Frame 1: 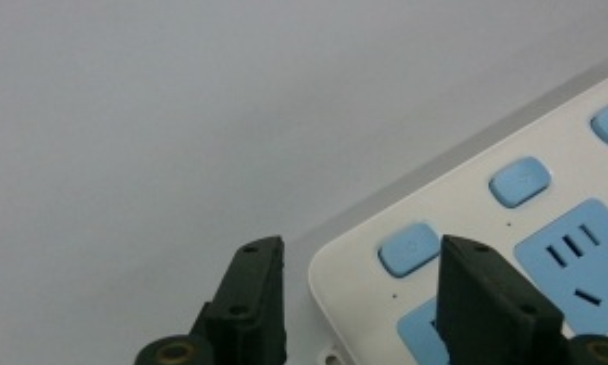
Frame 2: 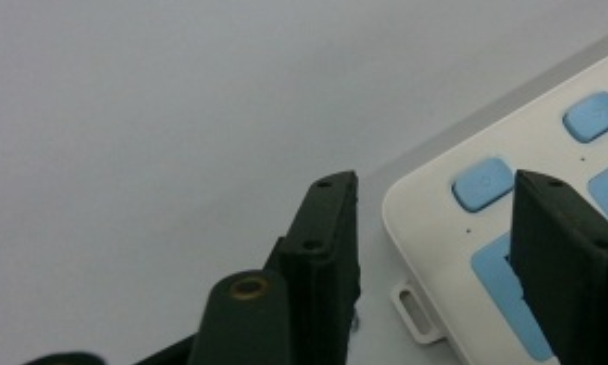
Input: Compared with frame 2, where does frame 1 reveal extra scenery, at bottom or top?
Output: Top
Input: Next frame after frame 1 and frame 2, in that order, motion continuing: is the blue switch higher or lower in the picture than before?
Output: Higher
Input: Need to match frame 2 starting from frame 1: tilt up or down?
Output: Down
